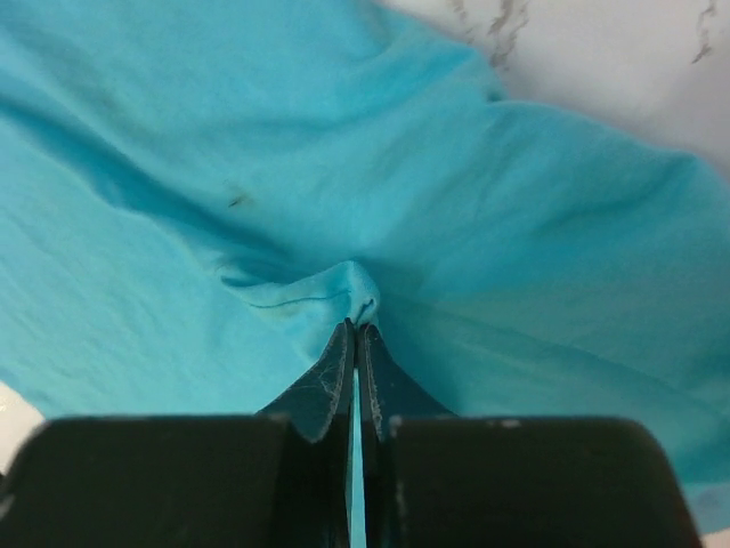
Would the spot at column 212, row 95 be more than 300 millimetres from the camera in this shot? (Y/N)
N.
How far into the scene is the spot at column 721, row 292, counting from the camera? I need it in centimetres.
Roughly 12.1 centimetres.
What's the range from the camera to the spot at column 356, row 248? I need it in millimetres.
Roughly 155 millimetres.
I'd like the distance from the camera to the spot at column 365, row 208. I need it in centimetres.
Roughly 14.6 centimetres.
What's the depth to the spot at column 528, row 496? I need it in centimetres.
Roughly 3.0 centimetres.
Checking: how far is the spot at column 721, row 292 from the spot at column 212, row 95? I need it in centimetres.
Roughly 16.9 centimetres.
